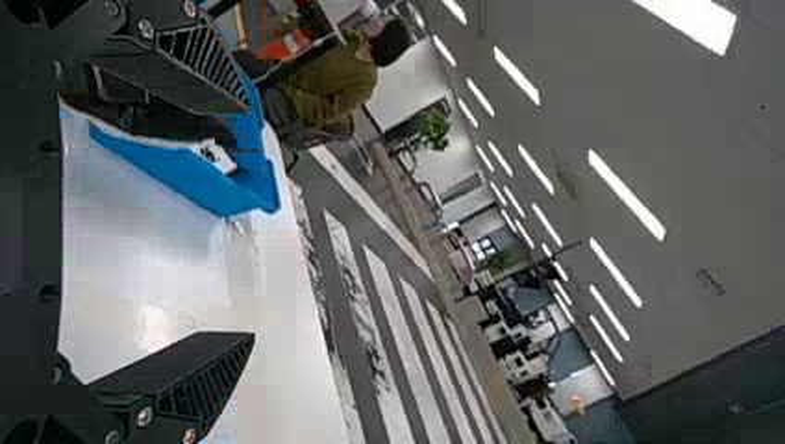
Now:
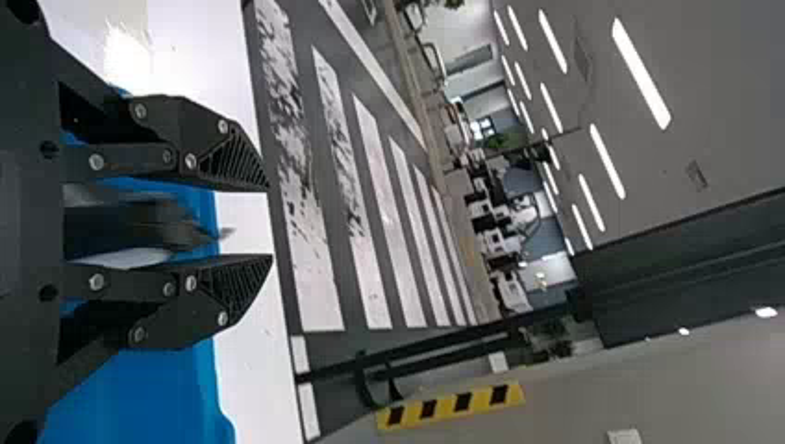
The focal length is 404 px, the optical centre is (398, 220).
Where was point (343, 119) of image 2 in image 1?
[356, 270]
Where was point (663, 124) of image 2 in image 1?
[660, 237]
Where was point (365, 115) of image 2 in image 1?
[375, 262]
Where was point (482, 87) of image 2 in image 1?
[476, 211]
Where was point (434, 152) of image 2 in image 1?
[441, 281]
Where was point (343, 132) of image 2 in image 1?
[357, 283]
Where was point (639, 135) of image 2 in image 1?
[640, 247]
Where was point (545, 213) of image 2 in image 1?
[563, 326]
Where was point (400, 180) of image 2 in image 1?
[416, 320]
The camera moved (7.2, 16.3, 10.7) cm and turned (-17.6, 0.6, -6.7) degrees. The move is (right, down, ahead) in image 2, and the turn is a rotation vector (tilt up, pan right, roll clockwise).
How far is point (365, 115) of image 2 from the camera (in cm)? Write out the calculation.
In image 1: (375, 262)
Lens distortion: small
Without the rotation = (375, 262) rotated by (17.6, -0.6, 6.7) degrees = (373, 134)
Shift in y = 134 - 115 = 19 px
Pixels from centre = 134 - 220 = -86 px
Depth = (focal length * move down - pixels from centre * move ahead) / shift = (404 * 16.3 - (-86) * 10.7) / 19 = (6585.2 - (-920.2)) / 19 = 7505.4 / 19 = 395.0 cm
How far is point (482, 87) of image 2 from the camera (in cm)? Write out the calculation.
In image 1: (476, 211)
Lens distortion: small
Without the rotation = (476, 211) rotated by (17.6, -0.6, 6.7) degrees = (484, 92)
Shift in y = 92 - 87 = 5 px, too small to triangulate
Depth by eye ~ 832.0 cm
